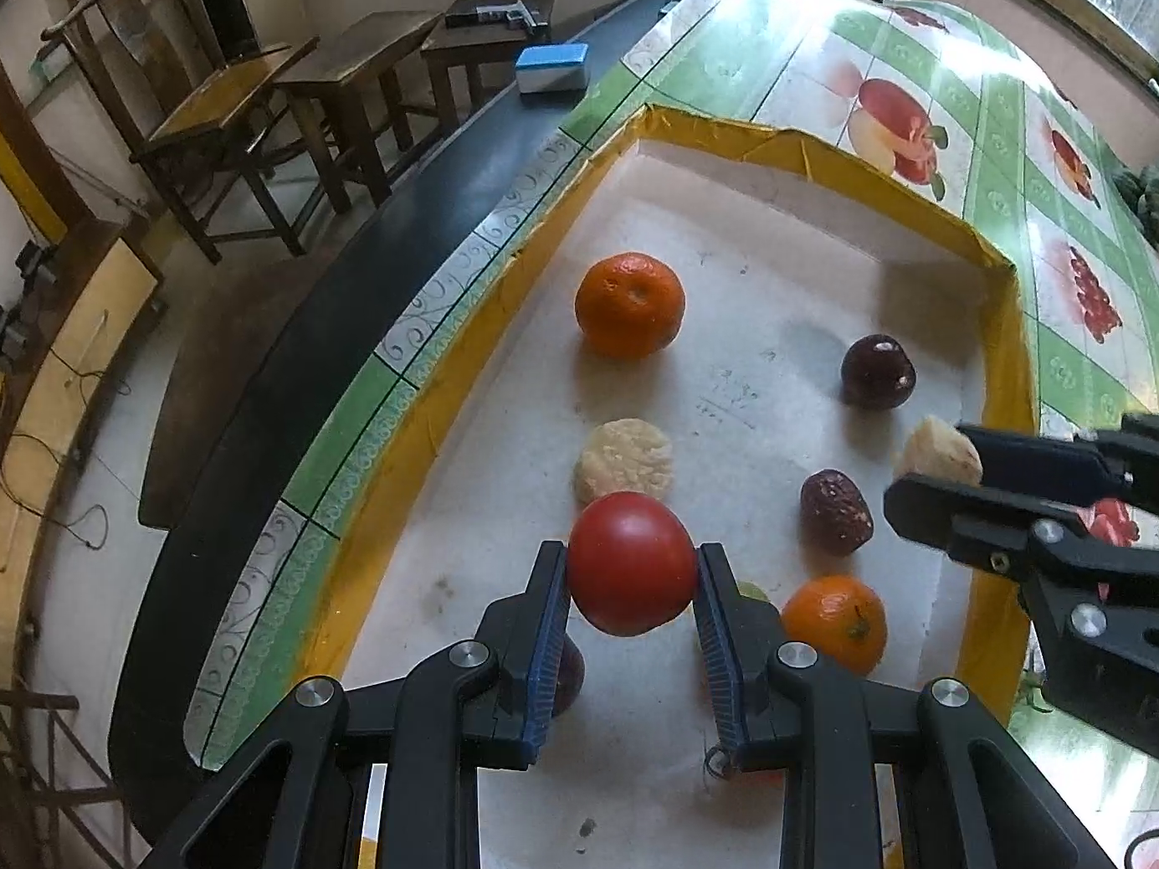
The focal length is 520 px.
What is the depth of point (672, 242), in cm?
20.4
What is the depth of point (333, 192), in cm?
110.4
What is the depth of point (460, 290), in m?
0.184
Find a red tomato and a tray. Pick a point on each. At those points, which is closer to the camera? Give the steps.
Red tomato: at (632, 561), depth ≈ 10.5 cm
Tray: at (1000, 360), depth ≈ 17.4 cm
Depths: 10.5 < 17.4
Closer to the camera: red tomato
